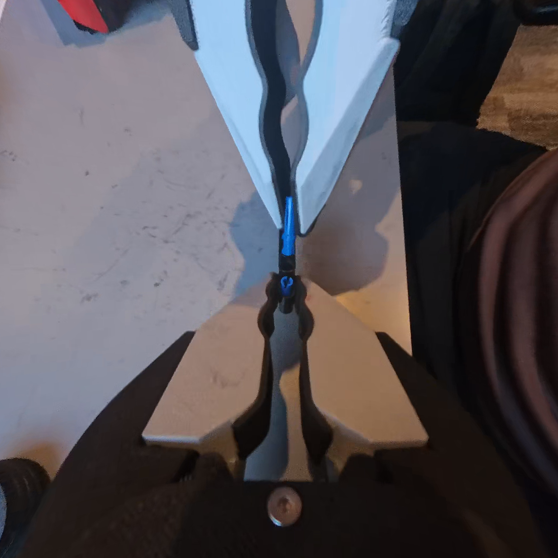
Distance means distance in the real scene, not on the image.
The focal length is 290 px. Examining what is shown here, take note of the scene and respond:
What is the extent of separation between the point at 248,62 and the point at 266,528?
11.8 centimetres

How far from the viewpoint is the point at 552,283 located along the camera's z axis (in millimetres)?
165

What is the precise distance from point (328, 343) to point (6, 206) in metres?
0.24

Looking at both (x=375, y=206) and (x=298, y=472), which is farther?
(x=375, y=206)

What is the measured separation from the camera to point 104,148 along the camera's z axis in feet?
0.72

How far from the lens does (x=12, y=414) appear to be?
0.15 meters

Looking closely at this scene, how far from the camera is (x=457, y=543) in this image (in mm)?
41

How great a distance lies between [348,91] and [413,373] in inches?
3.24

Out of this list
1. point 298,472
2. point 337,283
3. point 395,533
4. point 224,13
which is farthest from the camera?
point 337,283

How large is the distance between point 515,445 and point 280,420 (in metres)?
0.18

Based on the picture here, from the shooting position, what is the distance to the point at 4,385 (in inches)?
6.21

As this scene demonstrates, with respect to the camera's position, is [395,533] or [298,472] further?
[298,472]

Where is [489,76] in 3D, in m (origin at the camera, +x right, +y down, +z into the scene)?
(0.536, -0.509, 0.766)

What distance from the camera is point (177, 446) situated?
6.1 cm

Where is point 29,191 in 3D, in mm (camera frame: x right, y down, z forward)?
(-170, -58, 210)

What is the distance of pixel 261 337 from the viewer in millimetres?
92

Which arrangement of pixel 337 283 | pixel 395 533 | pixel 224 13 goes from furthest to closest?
pixel 337 283 > pixel 224 13 > pixel 395 533

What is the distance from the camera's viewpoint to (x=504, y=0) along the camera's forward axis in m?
0.64

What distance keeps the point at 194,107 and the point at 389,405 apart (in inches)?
9.46

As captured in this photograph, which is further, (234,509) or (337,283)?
(337,283)

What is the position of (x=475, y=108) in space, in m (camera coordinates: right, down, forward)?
(0.577, -0.492, 0.875)

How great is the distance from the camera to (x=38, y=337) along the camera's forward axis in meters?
0.17

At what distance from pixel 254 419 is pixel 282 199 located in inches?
3.24
